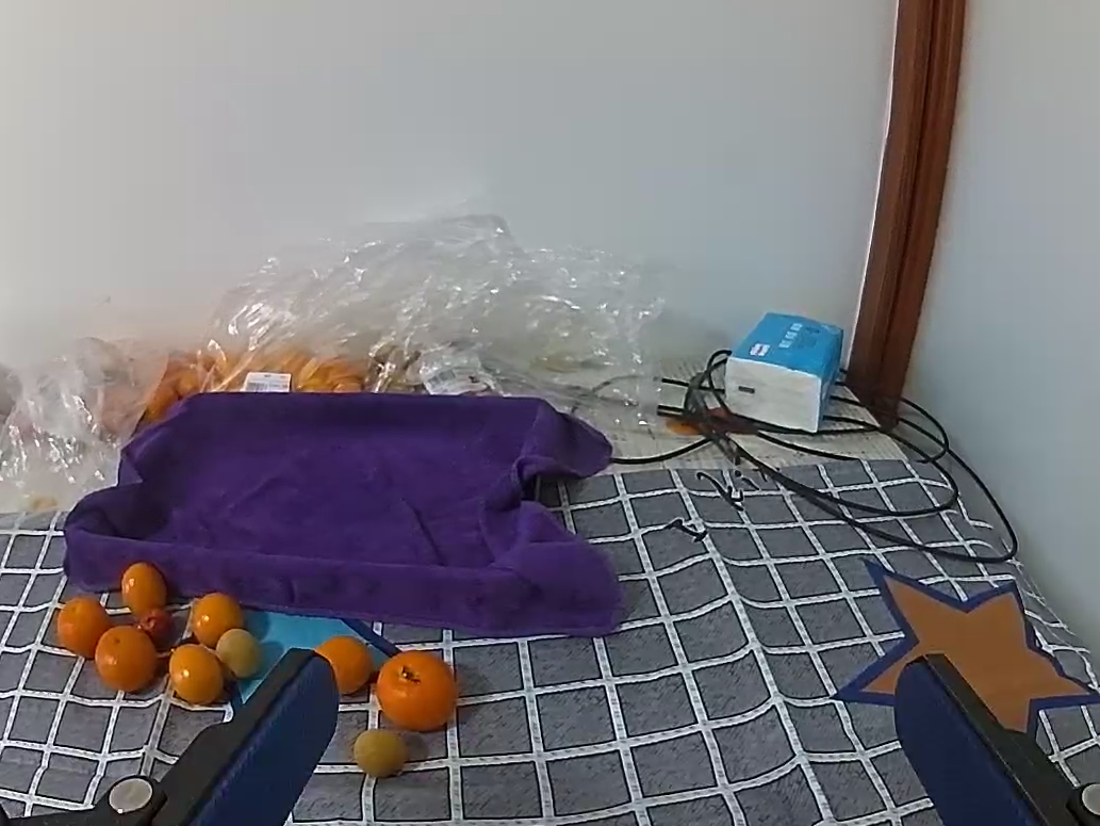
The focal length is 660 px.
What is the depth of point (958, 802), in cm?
7.9
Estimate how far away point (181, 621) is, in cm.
33.8
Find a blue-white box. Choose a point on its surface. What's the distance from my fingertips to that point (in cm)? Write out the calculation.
Where the fingertips would meet: at (621, 648), depth ≈ 12.9 cm
Blue-white box: at (784, 370), depth ≈ 54.7 cm
Ahead = object depth - fingertip depth = 54.7 - 12.9 = 41.8 cm
Right of the fingertips ≈ 14.3 cm
Down from the fingertips ≈ -12.0 cm
Total distance = √(ahead² + right² + down²) = √(41.8² + 14.3² + (-12.0)²) = 45.8 cm
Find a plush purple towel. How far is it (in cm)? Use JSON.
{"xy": [393, 508], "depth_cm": 44.1}
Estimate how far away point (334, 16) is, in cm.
46.0
